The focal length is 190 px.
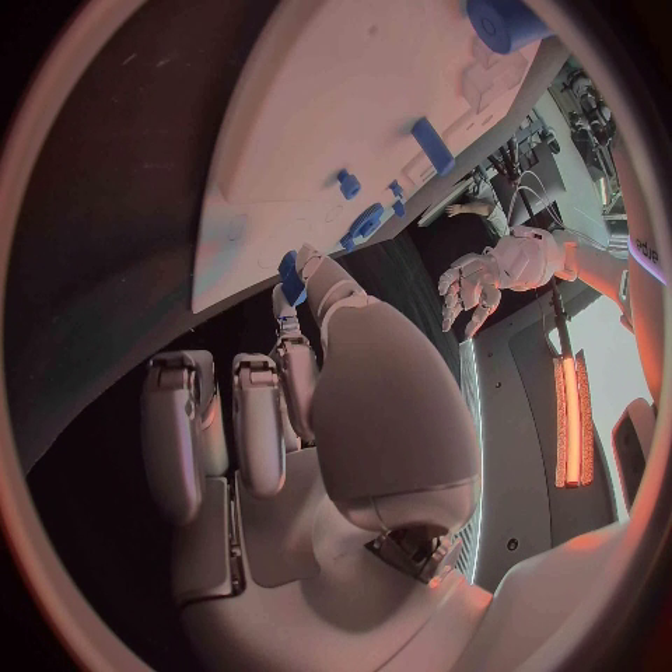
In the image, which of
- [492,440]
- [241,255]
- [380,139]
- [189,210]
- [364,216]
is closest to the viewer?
[189,210]

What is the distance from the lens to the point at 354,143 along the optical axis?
3.49 inches

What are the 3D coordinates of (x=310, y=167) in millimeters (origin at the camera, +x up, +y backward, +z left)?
(73, -87, 11)

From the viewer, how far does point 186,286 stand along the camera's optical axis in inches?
4.67

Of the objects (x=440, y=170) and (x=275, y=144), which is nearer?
(x=275, y=144)

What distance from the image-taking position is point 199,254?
0.10 metres

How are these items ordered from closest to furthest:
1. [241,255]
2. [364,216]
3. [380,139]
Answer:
[380,139]
[241,255]
[364,216]

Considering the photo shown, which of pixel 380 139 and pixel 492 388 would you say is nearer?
pixel 380 139

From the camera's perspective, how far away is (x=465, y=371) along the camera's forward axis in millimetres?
2075

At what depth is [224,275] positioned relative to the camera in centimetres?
14.1

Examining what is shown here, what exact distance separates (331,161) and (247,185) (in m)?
0.05

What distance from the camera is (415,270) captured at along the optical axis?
194.7 cm

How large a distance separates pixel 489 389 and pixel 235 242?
7.648ft

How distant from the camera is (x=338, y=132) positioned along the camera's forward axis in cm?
7.4

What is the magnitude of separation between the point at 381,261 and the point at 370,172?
1.31 m

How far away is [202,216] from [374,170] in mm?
143

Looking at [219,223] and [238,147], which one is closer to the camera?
[238,147]

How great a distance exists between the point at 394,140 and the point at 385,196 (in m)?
0.15

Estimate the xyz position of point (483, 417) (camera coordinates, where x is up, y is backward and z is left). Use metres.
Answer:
(-0.633, -1.395, -1.467)

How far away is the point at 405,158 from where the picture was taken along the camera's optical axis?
16.7 cm

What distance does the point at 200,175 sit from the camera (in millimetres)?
65

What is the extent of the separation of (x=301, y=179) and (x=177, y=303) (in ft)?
0.40

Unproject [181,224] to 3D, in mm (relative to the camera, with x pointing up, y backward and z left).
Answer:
(48, -77, 81)
